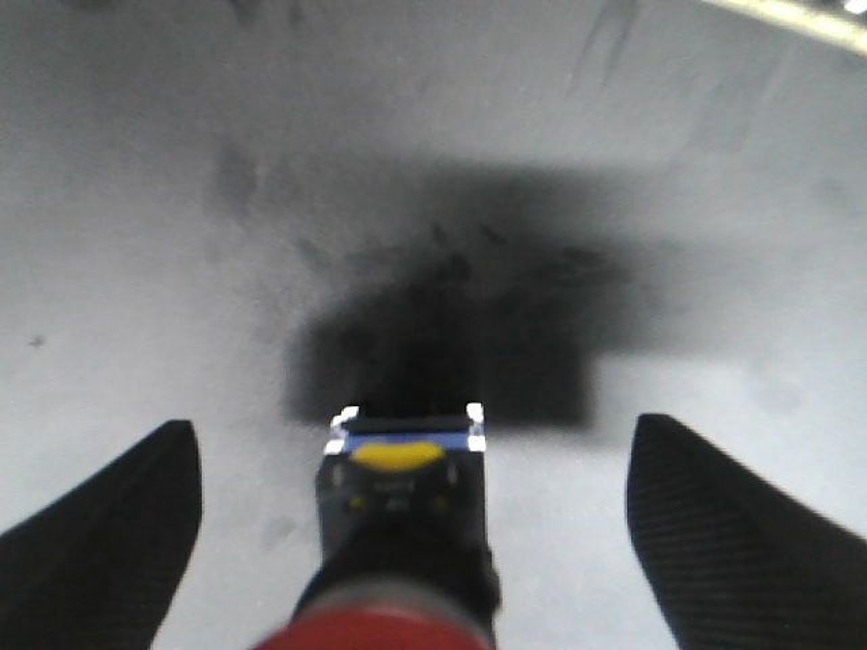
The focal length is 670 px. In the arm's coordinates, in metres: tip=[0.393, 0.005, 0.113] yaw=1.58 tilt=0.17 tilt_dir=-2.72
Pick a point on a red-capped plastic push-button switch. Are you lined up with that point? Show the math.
Red-capped plastic push-button switch: at (400, 555)
Spot straight below the gripper: (418, 463)
Offset right in the image ≈ -0.002 m
Offset up in the image ≈ -0.008 m
Image right, in the arm's axes = (cos(yaw), sin(yaw)) = (cos(1.58), sin(1.58)) = (-0.009, 1.000)
Image up, in the arm's axes = (-sin(yaw), cos(yaw)) = (-1.000, -0.009)
Move = offset right × image right + offset up × image up = -0.002 × (-0.009, 1.000) + (-0.008) × (-1.000, -0.009) = (0.008, -0.002) m
New position = tip + move = (0.393, 0.005) + (0.008, -0.002) = (0.401, 0.003) m
Distance to move = √(0.008² + (-0.002)²) = 0.008 m
Lined up (within 0.02 m)? 0.008 < 0.02, so yes
